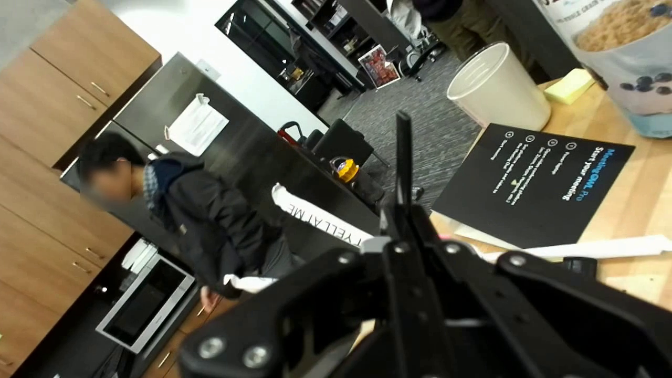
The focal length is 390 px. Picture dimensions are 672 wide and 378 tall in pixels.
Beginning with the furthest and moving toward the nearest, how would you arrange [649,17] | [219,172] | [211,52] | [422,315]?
[211,52] → [219,172] → [649,17] → [422,315]

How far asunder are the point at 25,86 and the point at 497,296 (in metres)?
2.753

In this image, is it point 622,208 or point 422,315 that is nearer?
point 422,315

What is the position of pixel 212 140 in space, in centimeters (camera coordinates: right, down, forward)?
(-71.0, -27.9, 220.3)

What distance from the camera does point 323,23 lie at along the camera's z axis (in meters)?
5.167

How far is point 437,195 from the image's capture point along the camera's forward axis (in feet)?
8.202

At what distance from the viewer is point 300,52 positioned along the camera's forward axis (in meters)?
5.323

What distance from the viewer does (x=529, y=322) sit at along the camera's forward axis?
3.40 inches

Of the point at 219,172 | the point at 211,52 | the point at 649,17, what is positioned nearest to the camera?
the point at 649,17

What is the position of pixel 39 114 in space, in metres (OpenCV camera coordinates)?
(-1.662, -0.417, 2.157)

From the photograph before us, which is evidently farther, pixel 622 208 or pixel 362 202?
pixel 362 202

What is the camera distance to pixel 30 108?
7.032 feet

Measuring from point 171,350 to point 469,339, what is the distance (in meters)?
2.604

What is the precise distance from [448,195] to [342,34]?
5173 mm

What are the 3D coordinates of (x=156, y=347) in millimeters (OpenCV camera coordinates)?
(-1072, 941, 2290)

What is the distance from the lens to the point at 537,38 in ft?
4.704

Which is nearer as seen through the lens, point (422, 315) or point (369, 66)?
point (422, 315)

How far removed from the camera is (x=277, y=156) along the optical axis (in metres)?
2.338

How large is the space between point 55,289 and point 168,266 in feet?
2.052

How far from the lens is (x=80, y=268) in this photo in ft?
7.605

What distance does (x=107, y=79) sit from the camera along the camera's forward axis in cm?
225.9

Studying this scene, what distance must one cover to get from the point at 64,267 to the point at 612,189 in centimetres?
271.8

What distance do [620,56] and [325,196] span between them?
84.84 inches
